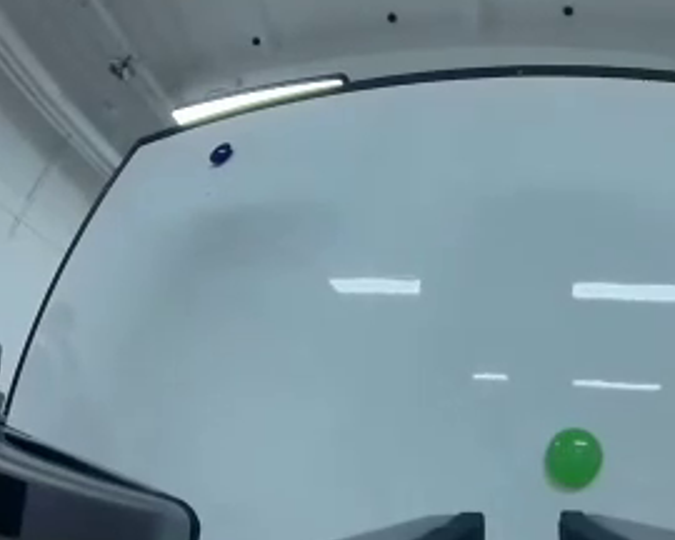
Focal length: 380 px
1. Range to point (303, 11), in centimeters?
255.0
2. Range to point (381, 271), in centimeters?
36.5
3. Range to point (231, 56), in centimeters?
305.6
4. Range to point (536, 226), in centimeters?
32.5
